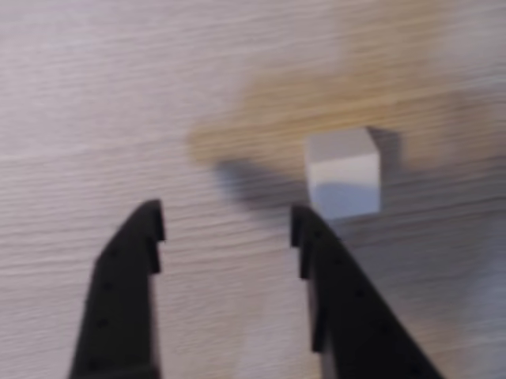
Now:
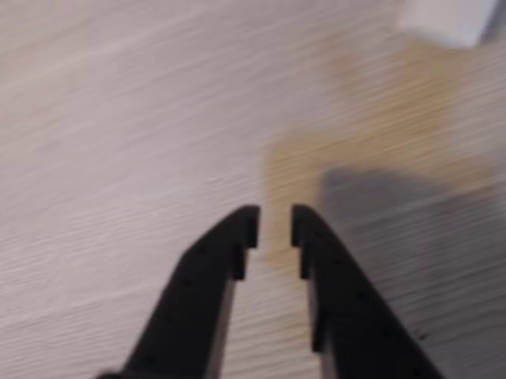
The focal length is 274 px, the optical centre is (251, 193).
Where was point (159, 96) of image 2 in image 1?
out of view
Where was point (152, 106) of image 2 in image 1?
out of view
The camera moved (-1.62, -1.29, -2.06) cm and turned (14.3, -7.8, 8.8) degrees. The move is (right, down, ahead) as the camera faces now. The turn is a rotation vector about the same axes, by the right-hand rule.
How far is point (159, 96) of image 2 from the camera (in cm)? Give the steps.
Same point in image 1: out of view, so can't triangulate
Estimated depth ≈ 16.6 cm
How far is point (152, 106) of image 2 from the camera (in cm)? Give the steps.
Same point in image 1: out of view, so can't triangulate
Estimated depth ≈ 16.6 cm
